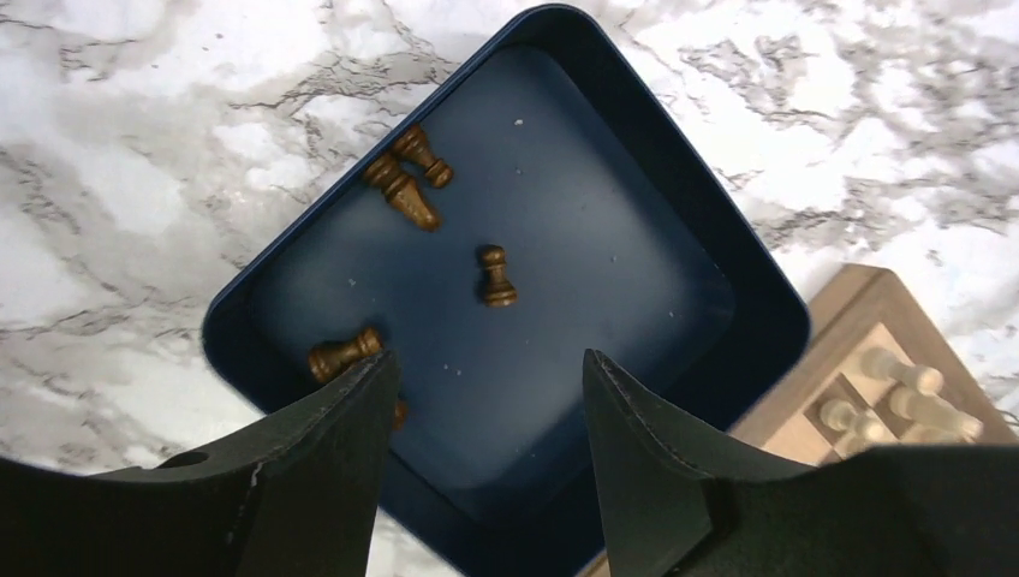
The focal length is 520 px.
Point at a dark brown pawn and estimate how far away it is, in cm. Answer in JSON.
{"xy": [334, 355], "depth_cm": 22.8}
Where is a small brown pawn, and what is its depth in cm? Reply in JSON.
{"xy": [387, 177], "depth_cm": 21.9}
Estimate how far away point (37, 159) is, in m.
0.208
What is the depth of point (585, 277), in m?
0.258
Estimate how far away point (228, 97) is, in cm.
21.7
